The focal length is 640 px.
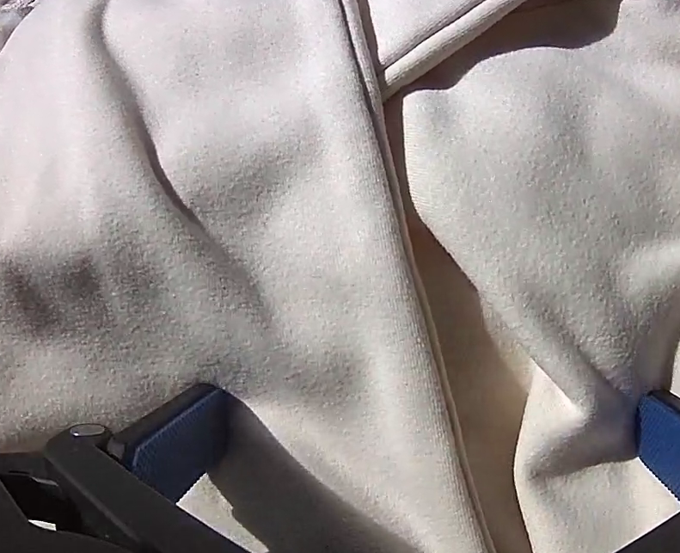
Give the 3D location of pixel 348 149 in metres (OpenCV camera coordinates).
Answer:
(0.002, -0.028, 0.142)

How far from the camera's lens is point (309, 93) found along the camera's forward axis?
0.148m

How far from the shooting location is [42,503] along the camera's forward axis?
0.089 meters

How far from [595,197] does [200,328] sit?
0.091 meters

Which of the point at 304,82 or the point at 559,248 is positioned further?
the point at 304,82

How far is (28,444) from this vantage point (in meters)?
0.141

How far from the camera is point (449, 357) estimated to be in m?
0.133

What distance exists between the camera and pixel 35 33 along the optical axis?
182 millimetres

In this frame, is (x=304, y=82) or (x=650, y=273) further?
(x=304, y=82)

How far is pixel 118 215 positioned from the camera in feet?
0.475

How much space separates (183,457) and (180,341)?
0.030 metres

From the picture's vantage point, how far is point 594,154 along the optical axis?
0.430 ft

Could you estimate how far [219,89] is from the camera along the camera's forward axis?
0.154m

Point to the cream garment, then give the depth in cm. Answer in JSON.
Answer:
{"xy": [272, 152], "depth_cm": 14.6}

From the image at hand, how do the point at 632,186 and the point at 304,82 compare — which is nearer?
the point at 632,186

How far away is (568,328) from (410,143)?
0.177 ft

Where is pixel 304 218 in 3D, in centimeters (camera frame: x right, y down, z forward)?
(-0.8, -1.3, 14.1)

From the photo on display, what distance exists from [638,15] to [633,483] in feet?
0.367
